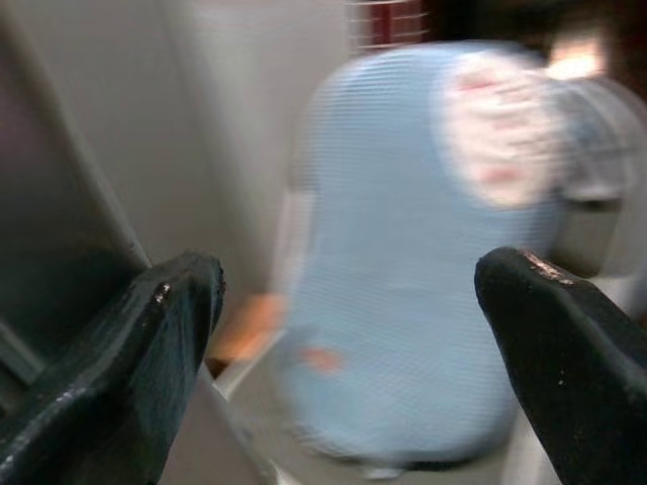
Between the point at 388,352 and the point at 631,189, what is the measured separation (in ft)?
0.914

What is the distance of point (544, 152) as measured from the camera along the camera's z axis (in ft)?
1.245

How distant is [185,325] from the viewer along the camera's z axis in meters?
0.078

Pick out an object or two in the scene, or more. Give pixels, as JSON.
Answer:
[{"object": "light blue chair", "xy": [413, 264]}]

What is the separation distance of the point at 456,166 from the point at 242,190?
565mm

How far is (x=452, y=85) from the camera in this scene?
1.359 ft

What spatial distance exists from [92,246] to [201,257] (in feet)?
0.072

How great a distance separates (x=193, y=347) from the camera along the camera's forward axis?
0.084 metres

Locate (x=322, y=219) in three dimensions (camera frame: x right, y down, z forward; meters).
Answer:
(0.000, -0.022, 0.499)

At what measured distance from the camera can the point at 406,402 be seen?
0.409 m

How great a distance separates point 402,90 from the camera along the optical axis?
0.439 meters

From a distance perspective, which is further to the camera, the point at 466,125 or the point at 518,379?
the point at 466,125

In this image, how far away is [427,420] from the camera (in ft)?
1.314

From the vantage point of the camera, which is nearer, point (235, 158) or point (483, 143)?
point (483, 143)

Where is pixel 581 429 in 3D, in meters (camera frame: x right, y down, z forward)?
(0.043, 0.032, 0.067)

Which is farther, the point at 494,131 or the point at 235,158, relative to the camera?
the point at 235,158

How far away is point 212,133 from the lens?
821 millimetres

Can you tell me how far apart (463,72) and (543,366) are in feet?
1.277
